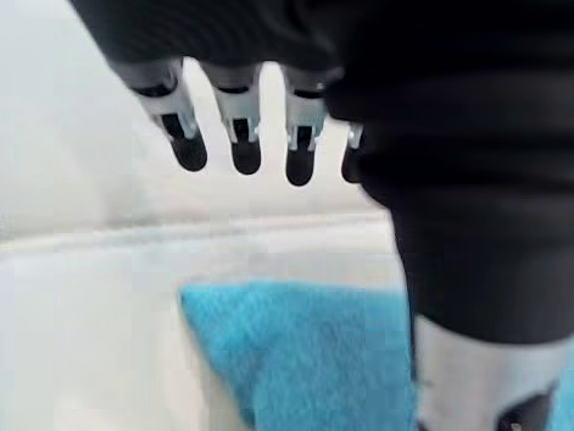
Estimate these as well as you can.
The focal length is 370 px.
Input: Could you estimate how far the spot at (480, 298) is from the camera? I need it in millimetres. Answer in JSON.
Output: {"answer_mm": 54}
Input: Could you estimate how far the spot at (243, 88) is from the camera? I need it in millimetres. Answer in JSON.
Output: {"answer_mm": 115}
Input: Could you estimate how far the spot at (155, 65) is from the camera? I need it in millimetres. Answer in JSON.
Output: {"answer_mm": 95}
Input: Could you estimate how far the spot at (141, 55) is from the camera? I need it in millimetres. Answer in JSON.
Output: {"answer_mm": 83}
Input: Could you estimate how far the spot at (274, 311) is from the camera? I need it in millimetres. Answer in JSON.
Output: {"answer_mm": 157}
Input: Could you estimate how far the spot at (295, 55) is from the camera? I need it in millimetres. Answer in JSON.
Output: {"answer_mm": 73}
Input: Estimate the distance from the camera to the spot at (410, 287). I need it in millimetres. Answer in JSON.
Output: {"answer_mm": 63}
Input: How much distance lies between the spot at (274, 311) and the spot at (410, 287), point to point? I need it in millimetres. Answer in JSON.
Output: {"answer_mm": 102}
